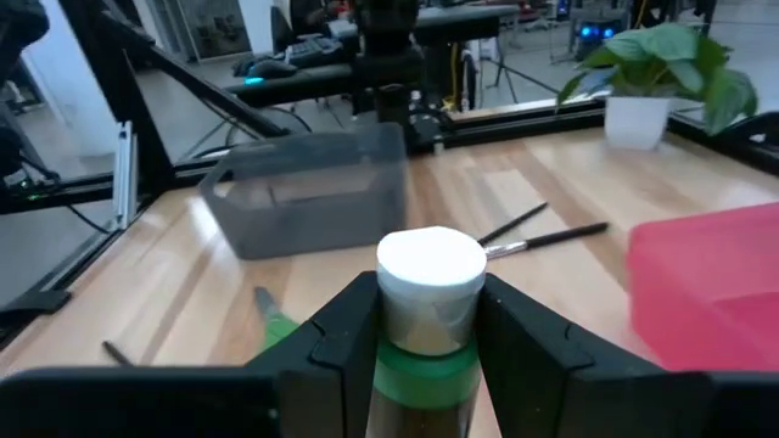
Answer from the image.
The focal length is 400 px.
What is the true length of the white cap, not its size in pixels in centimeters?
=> 3.2 centimetres
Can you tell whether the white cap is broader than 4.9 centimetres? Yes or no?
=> no
